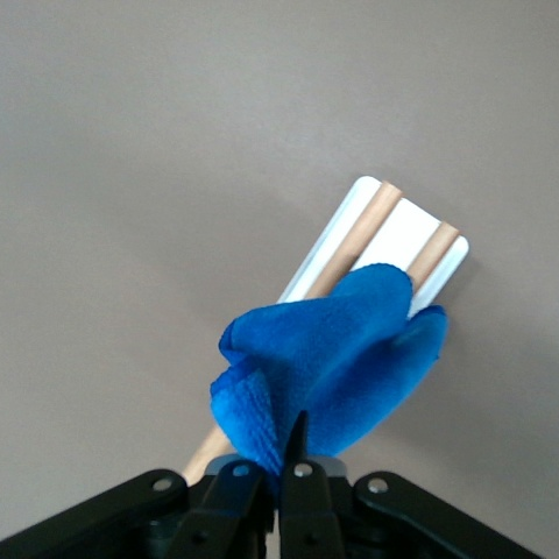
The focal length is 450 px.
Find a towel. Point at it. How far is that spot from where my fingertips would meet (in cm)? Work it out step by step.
Where the fingertips would meet: pixel (282, 455), depth ≈ 16.4 cm
Towel: pixel (342, 355), depth ≈ 18.1 cm
Forward = object depth − fingertip depth = 18.1 − 16.4 = 1.7 cm
Right of the fingertips ≈ 2.3 cm
Down from the fingertips ≈ -3.4 cm
Distance = √(forward² + right² + down²) = √(1.7² + 2.3² + (-3.4)²) = 4.4 cm
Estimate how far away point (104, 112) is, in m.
0.421
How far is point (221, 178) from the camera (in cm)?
40.7
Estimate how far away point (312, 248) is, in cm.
39.8
